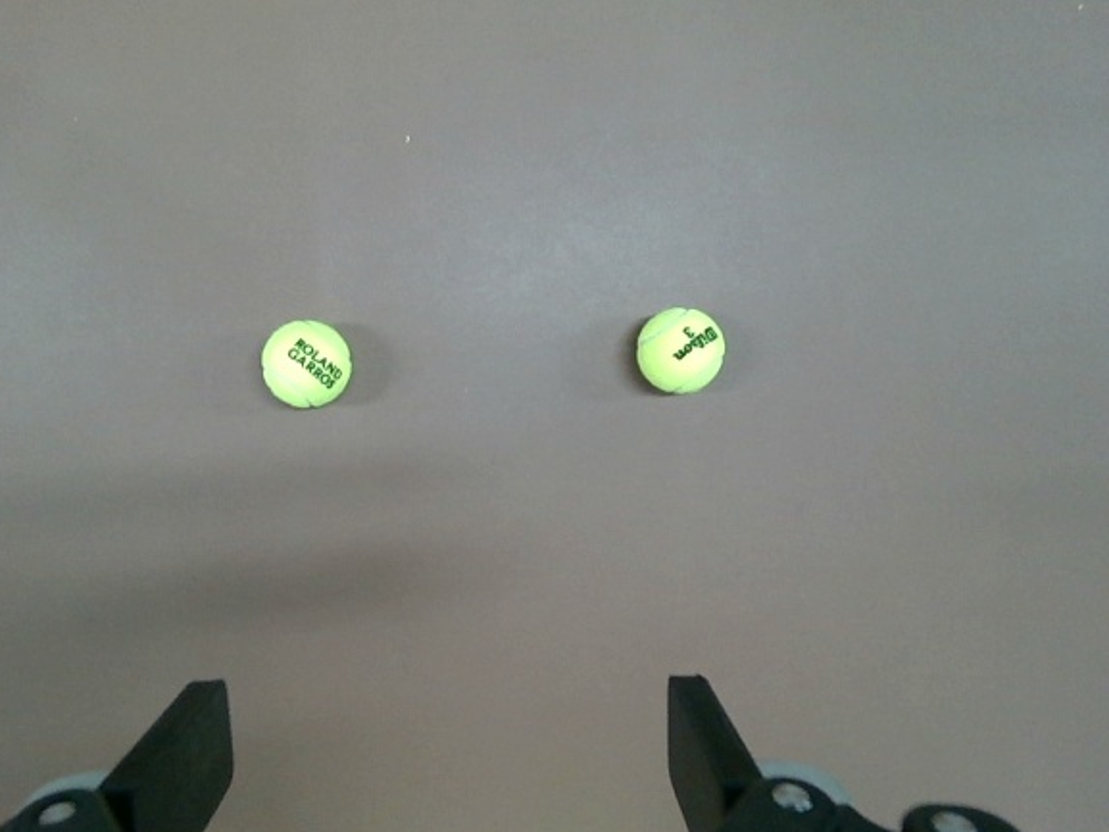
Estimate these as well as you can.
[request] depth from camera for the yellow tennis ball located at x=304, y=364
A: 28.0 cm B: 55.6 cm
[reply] B
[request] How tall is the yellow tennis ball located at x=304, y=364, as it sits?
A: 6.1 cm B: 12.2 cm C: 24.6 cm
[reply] A
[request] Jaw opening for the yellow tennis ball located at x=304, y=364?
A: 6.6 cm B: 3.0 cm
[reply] A
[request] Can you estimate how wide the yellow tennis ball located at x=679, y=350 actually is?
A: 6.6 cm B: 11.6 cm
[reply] A
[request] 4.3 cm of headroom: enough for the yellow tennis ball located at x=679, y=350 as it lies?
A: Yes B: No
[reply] B
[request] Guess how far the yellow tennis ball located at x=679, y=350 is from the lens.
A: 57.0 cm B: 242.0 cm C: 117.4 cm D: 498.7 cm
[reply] A
